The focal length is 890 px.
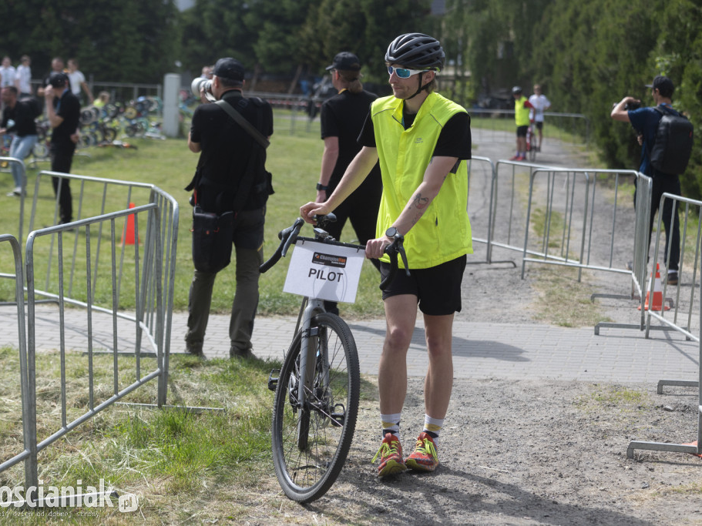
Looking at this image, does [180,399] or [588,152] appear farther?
[588,152]

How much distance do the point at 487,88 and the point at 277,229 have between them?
44950 mm

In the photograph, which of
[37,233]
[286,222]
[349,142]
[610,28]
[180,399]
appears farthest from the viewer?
[610,28]

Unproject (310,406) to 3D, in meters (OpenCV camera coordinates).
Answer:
(-0.18, 0.65, 4.05)

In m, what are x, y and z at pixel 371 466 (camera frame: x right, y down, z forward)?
(0.10, 0.98, 4.31)

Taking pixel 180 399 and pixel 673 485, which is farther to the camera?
pixel 180 399

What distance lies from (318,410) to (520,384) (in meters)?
2.16

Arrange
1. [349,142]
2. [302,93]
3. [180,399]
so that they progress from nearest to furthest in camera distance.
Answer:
[180,399]
[349,142]
[302,93]

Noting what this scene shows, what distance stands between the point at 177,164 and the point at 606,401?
16486mm

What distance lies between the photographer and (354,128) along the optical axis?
6.66 meters

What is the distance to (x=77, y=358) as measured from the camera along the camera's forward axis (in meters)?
6.11

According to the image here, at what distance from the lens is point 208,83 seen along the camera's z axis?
21.4 feet

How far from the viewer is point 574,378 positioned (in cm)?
593

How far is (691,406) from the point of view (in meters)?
5.29

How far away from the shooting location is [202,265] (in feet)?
19.5

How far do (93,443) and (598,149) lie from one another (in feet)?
72.9

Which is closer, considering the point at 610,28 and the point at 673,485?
the point at 673,485

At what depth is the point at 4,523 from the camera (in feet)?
11.8

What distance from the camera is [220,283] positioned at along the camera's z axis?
878 cm

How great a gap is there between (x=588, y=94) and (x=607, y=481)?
24042 millimetres

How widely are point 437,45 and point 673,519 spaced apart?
7.50 feet

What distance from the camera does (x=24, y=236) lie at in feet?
37.4

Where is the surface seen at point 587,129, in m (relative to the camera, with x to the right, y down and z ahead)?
(7.72, -4.35, 29.03)
